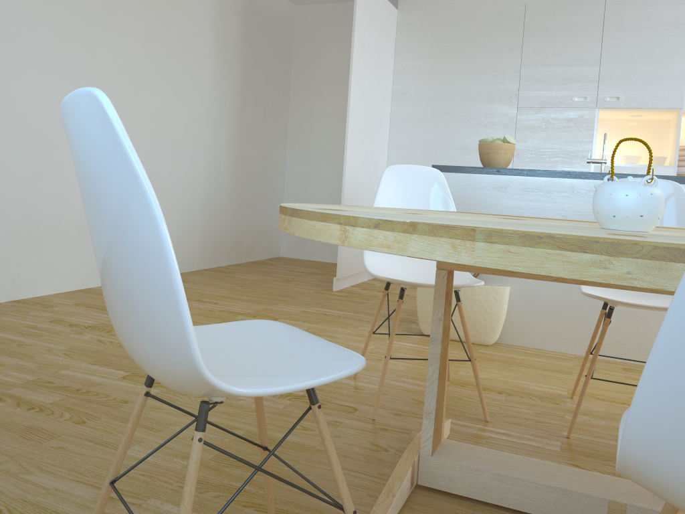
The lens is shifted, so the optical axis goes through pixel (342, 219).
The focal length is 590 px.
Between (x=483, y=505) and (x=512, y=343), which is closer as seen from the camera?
(x=483, y=505)

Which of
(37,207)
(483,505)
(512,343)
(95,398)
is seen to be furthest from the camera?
(37,207)

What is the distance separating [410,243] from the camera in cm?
111

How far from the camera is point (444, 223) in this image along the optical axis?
3.57ft

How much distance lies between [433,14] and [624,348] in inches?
131

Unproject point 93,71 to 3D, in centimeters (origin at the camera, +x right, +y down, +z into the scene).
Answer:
(-164, -97, 390)

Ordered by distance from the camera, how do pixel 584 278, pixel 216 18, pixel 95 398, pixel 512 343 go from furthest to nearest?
pixel 216 18, pixel 512 343, pixel 95 398, pixel 584 278

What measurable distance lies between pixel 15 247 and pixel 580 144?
4084mm

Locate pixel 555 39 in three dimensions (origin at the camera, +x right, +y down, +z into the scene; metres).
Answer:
(1.72, -1.45, 4.77)

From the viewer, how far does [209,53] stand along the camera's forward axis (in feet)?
16.5

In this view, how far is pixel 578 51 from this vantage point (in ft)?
15.4

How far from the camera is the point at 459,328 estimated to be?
317cm

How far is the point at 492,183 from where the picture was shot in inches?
127

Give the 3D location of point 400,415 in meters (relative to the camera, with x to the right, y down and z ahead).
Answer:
(0.20, 0.69, 2.07)

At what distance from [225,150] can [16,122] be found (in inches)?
83.4

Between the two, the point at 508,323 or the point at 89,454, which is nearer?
the point at 89,454

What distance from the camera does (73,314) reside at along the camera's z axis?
3228 mm

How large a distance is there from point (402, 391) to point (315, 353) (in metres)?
1.31

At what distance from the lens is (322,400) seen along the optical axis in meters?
2.17

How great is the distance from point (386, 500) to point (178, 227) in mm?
3781

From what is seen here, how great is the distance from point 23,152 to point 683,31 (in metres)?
4.63

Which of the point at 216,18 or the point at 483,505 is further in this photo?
the point at 216,18

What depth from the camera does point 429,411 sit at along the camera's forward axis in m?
1.56
